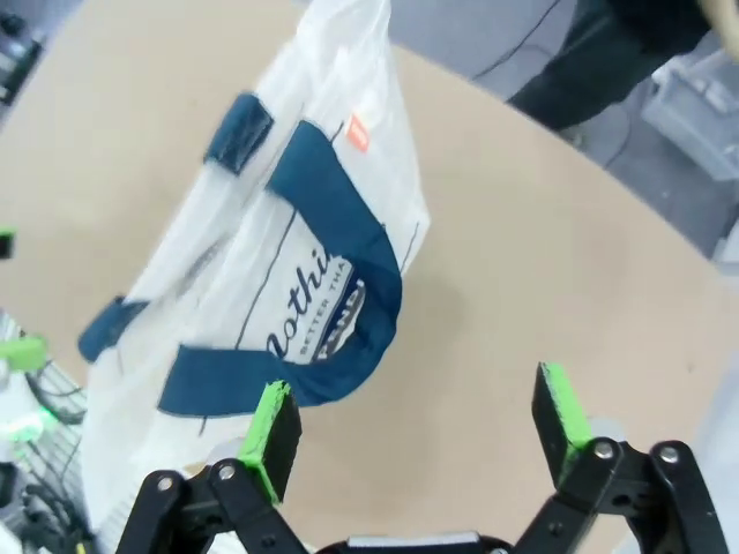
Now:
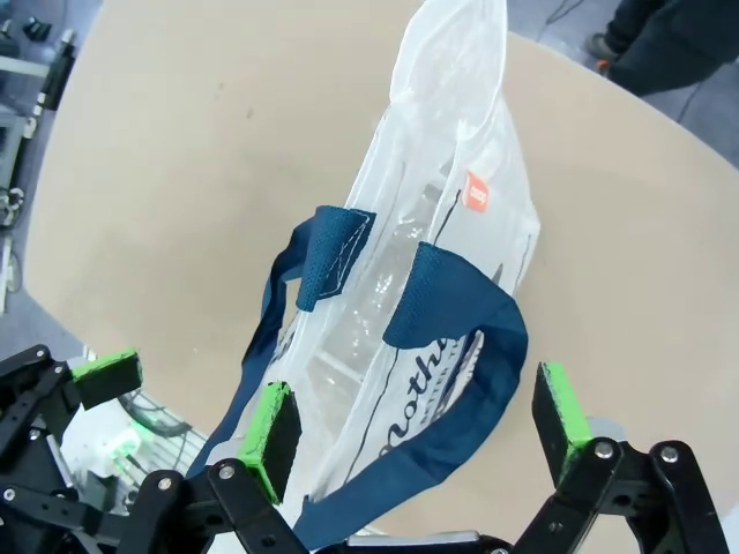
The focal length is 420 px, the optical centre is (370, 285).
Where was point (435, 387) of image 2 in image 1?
[316, 317]
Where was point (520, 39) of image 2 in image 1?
[434, 69]
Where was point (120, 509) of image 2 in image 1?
[17, 503]
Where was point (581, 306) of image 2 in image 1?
[471, 302]
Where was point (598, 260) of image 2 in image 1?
[489, 261]
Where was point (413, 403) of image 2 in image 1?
[293, 323]
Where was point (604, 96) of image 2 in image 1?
[504, 120]
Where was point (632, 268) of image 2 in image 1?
[521, 271]
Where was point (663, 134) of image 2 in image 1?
[557, 156]
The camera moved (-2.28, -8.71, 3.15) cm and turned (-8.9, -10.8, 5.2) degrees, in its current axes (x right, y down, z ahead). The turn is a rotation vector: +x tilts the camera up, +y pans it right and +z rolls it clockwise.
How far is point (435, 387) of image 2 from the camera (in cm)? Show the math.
Match in image 1: (316, 317)
Lens distortion: small
Without the rotation = (316, 317) rotated by (8.9, 10.8, -5.2) degrees = (396, 253)
Shift in y = 253 - 387 = -134 px
Pixels from centre = 253 - 285 = -32 px
Depth = (focal length * move down - pixels from centre * move ahead) / shift = (420 * (-8.71) - (-32) * 3.15) / (-134) = (-3658.2 - (-100.8)) / (-134) = -3557.4 / (-134) = 26.5 cm
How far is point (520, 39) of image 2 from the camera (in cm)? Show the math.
Match in image 1: (434, 69)
Lens distortion: too large to triangulate
Depth: about 37.1 cm
